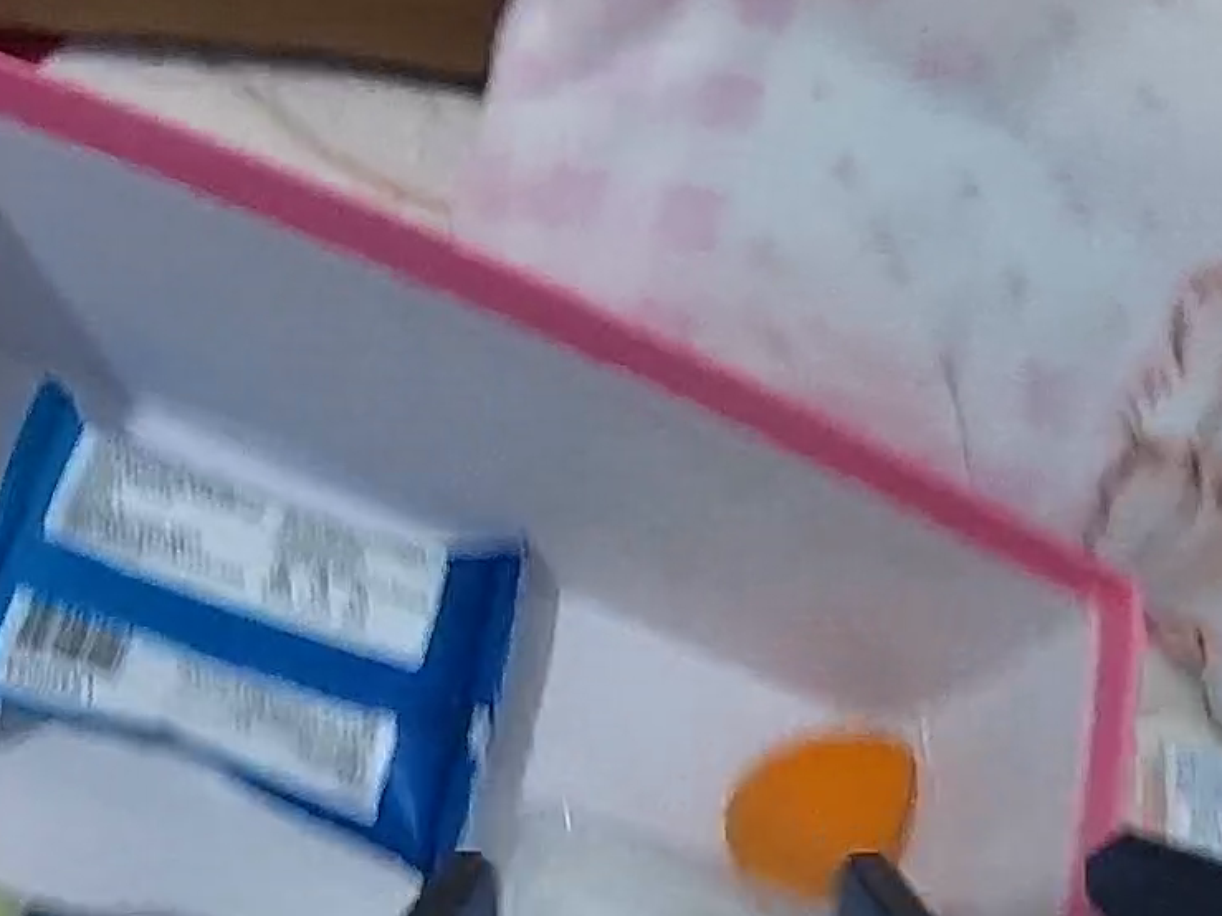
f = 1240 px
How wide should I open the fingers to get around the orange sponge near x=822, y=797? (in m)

around 0.046 m

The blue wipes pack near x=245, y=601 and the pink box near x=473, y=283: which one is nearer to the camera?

the pink box

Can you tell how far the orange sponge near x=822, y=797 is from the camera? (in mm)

around 282 mm

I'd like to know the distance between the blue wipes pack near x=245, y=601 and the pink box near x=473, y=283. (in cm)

around 9.1 cm

